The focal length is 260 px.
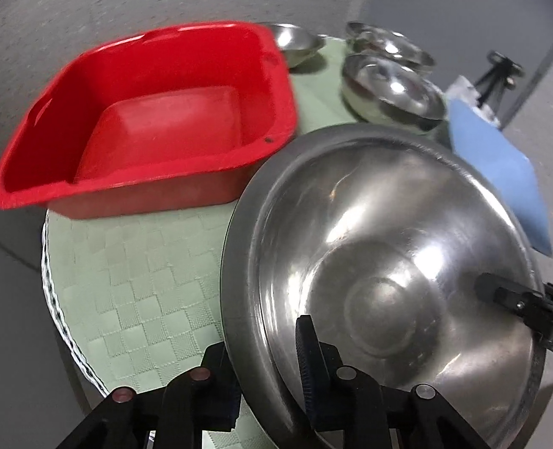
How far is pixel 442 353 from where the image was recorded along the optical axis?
16.4cm

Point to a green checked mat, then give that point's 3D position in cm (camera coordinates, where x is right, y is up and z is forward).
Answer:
(133, 291), at (-13.4, -6.1, 21.7)

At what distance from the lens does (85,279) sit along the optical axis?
21.5cm

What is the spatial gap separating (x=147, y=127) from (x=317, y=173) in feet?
0.856

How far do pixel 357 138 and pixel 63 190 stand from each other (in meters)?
0.228

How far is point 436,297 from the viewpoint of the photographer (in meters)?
0.183

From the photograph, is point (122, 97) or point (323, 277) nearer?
point (323, 277)

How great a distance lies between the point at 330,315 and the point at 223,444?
0.148m

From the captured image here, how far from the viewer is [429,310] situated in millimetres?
182

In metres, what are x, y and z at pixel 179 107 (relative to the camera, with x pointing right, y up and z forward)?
(-0.131, 0.165, 0.322)

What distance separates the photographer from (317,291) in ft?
0.590

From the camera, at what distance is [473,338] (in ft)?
0.516

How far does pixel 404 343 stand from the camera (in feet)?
0.562

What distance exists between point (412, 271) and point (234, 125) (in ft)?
0.837

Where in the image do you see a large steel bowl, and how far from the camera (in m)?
(375, 258), 0.194 m

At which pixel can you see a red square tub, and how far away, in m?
[159,122], 0.306 m

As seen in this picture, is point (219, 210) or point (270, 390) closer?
point (270, 390)

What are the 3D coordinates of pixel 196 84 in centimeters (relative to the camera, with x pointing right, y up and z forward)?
(-11.3, 20.8, 33.7)

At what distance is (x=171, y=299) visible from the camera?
219 mm

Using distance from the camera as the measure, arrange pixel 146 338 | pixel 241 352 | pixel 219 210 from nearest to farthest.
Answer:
pixel 241 352 → pixel 146 338 → pixel 219 210
